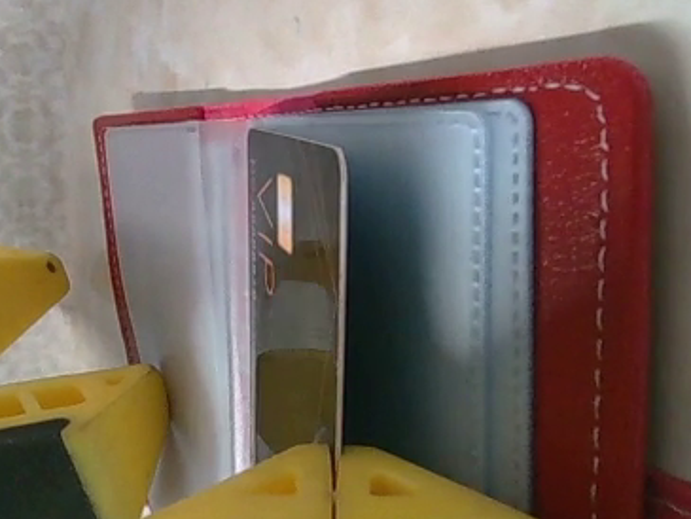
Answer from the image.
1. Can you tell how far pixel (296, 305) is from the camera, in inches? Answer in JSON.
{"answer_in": 4.2}
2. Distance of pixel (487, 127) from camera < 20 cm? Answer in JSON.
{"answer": true}
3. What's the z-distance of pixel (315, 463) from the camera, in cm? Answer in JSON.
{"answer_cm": 8.6}
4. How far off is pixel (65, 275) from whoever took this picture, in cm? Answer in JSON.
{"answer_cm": 26.4}
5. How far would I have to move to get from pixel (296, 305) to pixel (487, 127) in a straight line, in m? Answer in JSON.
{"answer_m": 0.040}
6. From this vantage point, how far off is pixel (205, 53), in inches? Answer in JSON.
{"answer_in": 6.3}
